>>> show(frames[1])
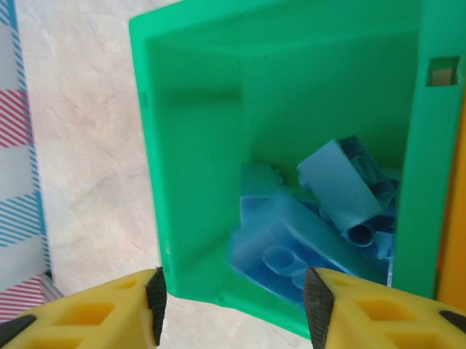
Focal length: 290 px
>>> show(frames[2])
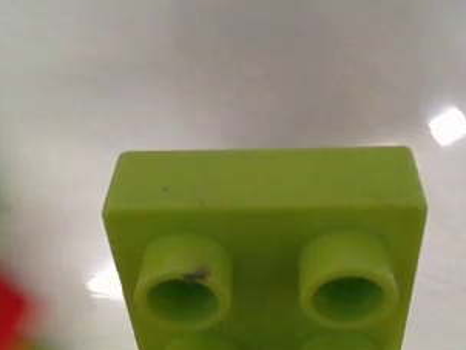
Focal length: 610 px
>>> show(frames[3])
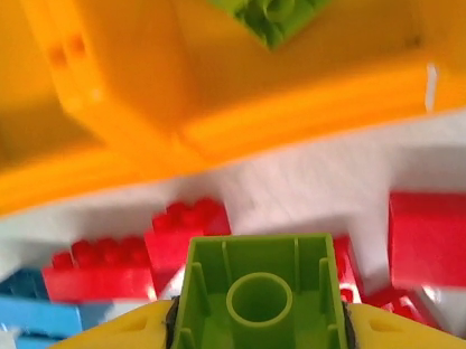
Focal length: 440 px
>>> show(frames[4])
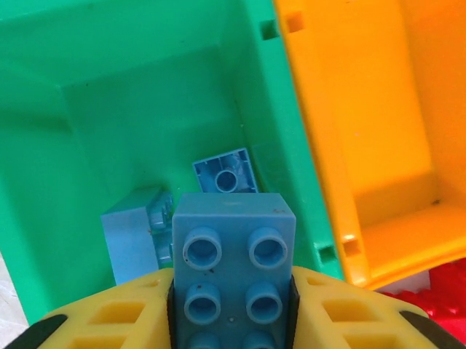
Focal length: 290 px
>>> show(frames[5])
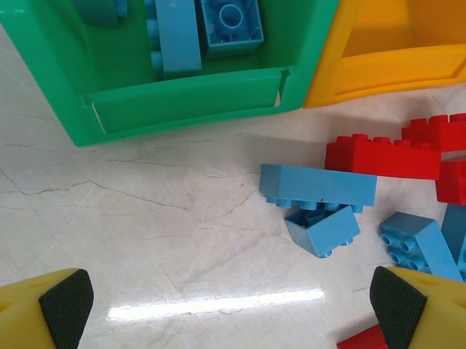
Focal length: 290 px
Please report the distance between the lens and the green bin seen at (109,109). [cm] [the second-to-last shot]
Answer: 17.0cm
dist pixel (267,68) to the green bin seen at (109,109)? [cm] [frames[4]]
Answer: 10.8cm
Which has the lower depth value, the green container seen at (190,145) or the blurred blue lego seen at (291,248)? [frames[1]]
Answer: the blurred blue lego
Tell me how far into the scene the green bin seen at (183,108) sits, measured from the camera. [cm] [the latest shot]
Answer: 13.7cm
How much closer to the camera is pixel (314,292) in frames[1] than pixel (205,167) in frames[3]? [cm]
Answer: 10.1cm
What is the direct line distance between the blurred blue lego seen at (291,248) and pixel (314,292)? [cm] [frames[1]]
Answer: 3.2cm
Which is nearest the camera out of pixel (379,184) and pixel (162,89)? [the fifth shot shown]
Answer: pixel (162,89)
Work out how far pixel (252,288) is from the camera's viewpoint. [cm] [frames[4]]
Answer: 7.6cm
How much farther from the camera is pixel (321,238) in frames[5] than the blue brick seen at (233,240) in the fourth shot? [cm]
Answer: 9.1cm
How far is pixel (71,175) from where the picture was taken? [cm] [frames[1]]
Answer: 36.7cm
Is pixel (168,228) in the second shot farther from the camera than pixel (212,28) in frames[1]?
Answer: no
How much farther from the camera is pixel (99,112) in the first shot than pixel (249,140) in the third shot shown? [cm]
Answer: 12.4cm
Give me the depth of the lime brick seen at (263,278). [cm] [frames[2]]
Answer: 6.9cm
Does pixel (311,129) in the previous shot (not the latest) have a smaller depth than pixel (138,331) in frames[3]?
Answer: no
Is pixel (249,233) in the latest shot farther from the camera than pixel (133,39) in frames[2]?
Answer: yes
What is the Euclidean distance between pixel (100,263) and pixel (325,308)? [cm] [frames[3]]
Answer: 15.6cm
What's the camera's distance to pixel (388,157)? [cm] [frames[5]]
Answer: 17.3cm
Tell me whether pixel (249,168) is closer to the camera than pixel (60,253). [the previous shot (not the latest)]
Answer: no
